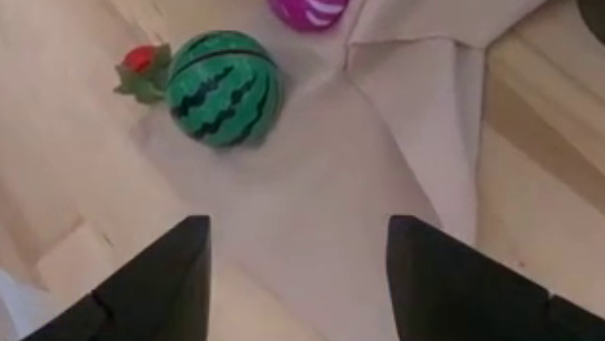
Can I get the width of the striped green watermelon seen at [223, 82]?
Around 59 millimeters, I'd say.

How far back from the lens is the beige cloth seen at [362, 159]?
333 millimeters or so.

From where the camera stands, is the striped green watermelon seen at [223, 82] or the small strawberry seen at [143, 69] closer?
That's the striped green watermelon.

